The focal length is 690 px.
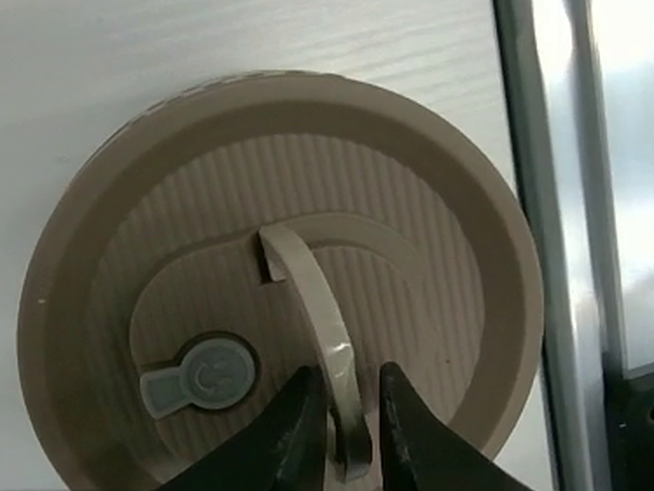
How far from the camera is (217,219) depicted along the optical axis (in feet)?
0.453

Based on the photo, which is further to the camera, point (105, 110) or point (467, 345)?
point (105, 110)

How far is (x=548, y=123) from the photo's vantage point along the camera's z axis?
0.692 ft

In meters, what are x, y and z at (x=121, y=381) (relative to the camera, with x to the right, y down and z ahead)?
(-0.042, 0.028, 0.140)

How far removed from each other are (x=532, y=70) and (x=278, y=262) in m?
0.113

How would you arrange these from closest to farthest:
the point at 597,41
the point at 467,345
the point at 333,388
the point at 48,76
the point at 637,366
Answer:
the point at 333,388, the point at 467,345, the point at 48,76, the point at 597,41, the point at 637,366

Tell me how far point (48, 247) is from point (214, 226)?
0.031 m

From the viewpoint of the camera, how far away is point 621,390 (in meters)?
0.237

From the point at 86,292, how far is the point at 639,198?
174mm

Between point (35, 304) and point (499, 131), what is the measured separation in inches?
5.53

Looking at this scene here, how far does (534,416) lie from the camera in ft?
0.765

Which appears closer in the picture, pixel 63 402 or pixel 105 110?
pixel 63 402

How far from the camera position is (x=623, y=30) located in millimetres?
208

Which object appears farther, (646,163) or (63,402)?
(646,163)

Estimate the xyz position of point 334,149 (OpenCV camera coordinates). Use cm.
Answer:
(0.2, -1.9, 14.0)

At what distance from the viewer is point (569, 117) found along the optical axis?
21.1 centimetres

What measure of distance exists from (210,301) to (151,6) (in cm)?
8.8

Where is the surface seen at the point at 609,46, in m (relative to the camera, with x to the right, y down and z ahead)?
(0.085, -0.060, 0.208)

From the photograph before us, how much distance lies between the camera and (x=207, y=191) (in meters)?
0.136

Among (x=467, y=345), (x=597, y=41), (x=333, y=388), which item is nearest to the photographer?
(x=333, y=388)

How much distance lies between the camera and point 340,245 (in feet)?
0.468

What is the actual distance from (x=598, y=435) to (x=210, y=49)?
18.6 centimetres

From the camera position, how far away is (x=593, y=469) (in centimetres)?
24.2
